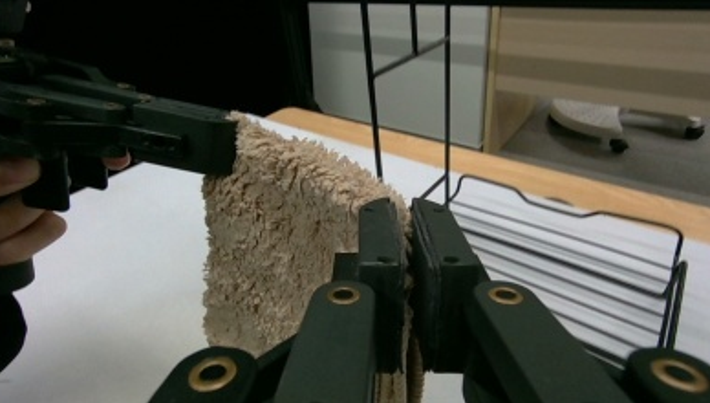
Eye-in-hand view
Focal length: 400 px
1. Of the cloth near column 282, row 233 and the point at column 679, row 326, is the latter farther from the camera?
yes
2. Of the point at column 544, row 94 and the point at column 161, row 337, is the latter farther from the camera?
no
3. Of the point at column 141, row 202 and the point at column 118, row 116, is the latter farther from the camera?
no
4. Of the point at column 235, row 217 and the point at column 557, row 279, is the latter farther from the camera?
yes
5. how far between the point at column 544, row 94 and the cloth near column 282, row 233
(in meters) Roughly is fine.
1.49 metres
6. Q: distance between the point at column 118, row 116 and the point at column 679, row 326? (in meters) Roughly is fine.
0.38 metres
